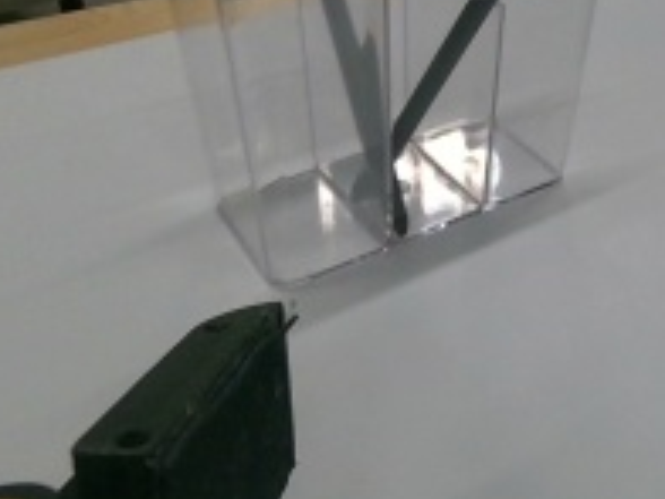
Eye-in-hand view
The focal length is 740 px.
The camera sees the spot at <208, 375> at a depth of 3.2 inches.
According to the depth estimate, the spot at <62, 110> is 13.7 inches from the camera.
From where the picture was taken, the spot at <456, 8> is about 8.5 inches away.
